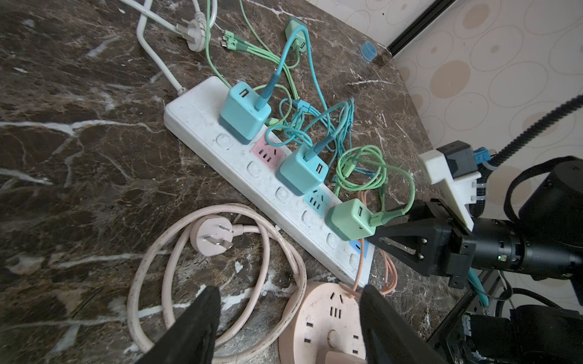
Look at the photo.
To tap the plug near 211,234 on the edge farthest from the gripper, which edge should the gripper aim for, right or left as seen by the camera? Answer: Left
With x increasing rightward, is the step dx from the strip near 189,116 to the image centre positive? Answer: Yes
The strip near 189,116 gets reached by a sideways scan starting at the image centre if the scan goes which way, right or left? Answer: Left
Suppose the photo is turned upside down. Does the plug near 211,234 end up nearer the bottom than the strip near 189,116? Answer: No
